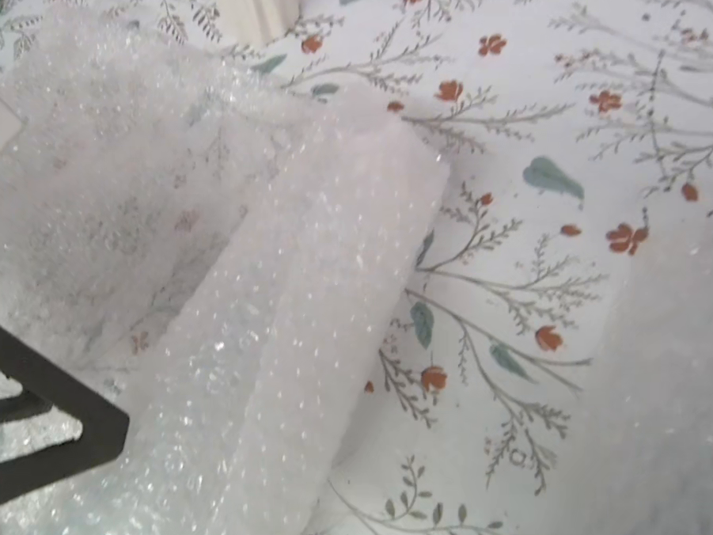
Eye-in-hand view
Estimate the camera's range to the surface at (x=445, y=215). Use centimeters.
30.3 centimeters
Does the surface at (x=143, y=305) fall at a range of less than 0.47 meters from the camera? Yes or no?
yes
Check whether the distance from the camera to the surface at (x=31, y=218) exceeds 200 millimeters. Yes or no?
yes
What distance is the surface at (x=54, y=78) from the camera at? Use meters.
0.412 meters
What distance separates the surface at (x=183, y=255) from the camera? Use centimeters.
31.3 centimeters
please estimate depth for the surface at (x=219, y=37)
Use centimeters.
40.6 centimeters
